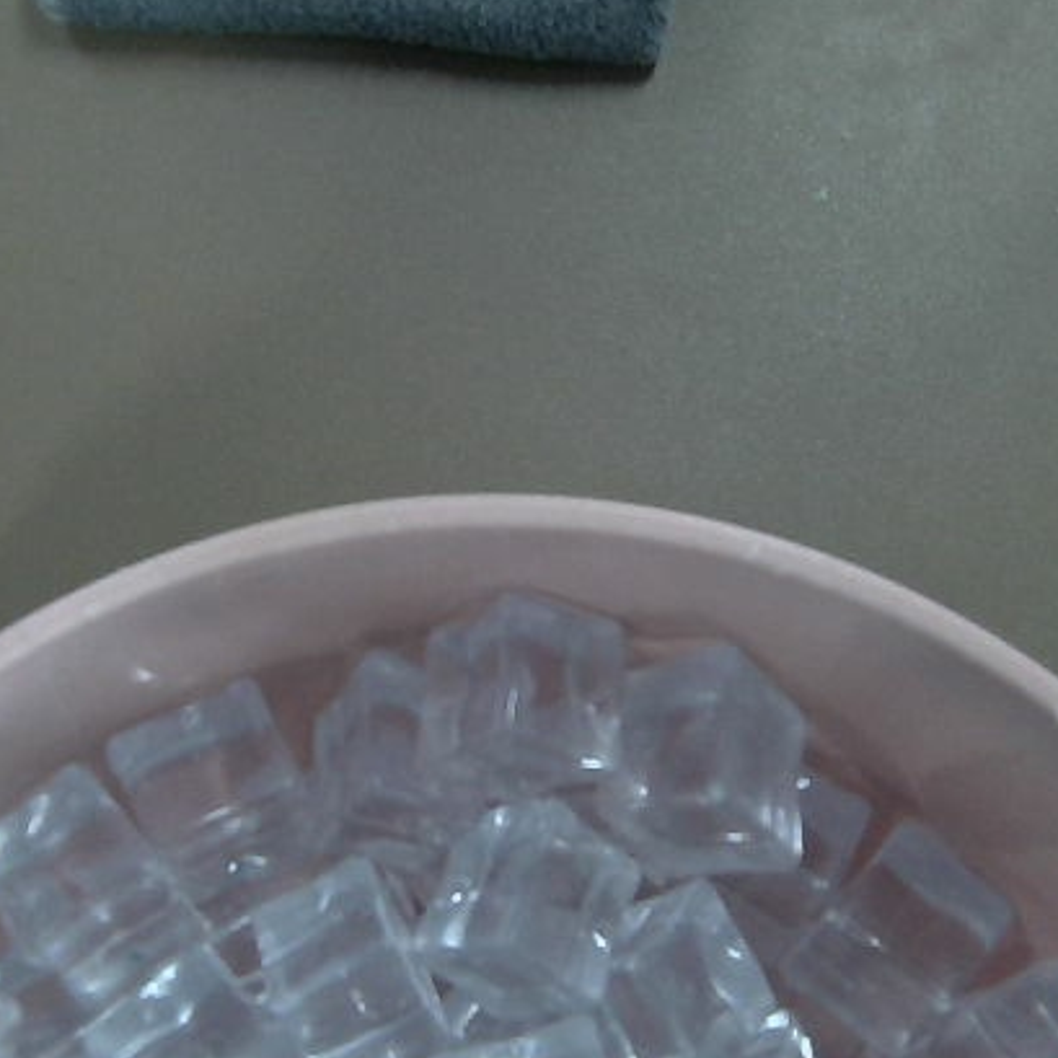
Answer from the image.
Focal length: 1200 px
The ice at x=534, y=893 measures 1.0 inches across.
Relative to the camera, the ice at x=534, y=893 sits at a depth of 6.7 inches.
